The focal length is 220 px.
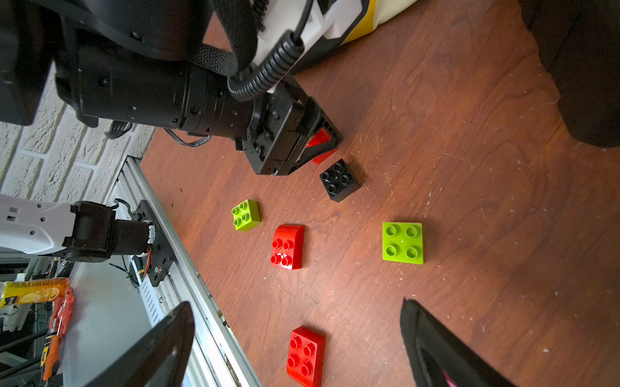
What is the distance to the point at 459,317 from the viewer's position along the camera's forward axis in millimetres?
172

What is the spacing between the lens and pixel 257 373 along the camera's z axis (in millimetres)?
261

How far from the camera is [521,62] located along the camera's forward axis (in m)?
0.180

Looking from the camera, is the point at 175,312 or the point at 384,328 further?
the point at 384,328

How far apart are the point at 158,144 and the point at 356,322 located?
55.5 cm

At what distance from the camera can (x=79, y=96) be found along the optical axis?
0.109m

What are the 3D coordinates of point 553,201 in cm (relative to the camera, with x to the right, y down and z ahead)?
(18.4, 0.8, 15.7)

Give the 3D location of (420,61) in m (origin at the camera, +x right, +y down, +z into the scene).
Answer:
(0.126, -0.124, 0.225)

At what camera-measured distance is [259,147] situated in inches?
7.22

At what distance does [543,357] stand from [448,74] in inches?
8.61

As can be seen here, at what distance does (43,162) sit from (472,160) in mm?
813

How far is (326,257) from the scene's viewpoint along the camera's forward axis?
24.2 cm

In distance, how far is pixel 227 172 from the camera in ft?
1.197

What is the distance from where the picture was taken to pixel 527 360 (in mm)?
150

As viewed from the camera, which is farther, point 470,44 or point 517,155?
point 470,44

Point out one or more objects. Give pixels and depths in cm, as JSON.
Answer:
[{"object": "lime brick", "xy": [402, 243], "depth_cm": 18.6}]

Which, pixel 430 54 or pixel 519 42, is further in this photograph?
pixel 430 54

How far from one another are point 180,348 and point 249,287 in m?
0.218
